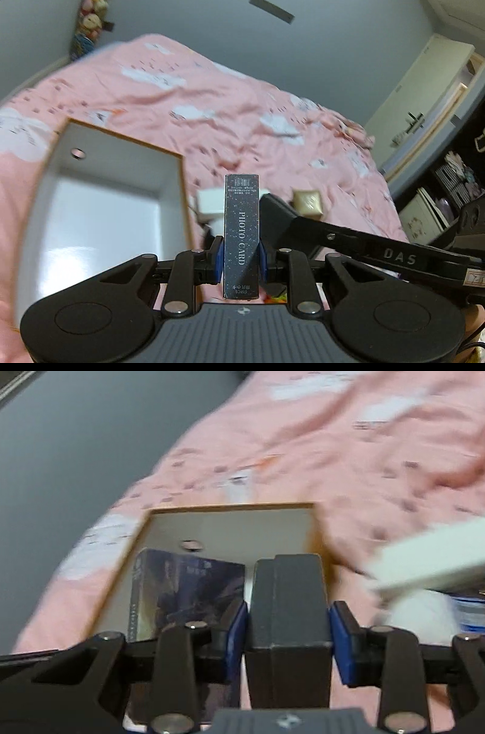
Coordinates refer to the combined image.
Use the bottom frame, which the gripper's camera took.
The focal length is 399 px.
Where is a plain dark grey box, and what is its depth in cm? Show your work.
Pixel: (289, 610)
Edge pixels: (246, 632), (330, 630)
Size in pixels = √((330 − 246)² + (632 − 630)²) = 84 px
True size ≈ 2.6 cm
Distance from the camera = focal length × true size ÷ size in pixels = 399 × 2.6 ÷ 84 = 12.4 cm
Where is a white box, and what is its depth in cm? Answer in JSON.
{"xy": [450, 557], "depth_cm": 36.1}
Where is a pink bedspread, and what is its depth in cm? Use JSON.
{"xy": [455, 398], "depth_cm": 54.6}
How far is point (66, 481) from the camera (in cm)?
145.9
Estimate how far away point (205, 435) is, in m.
0.819
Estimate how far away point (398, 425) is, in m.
0.588
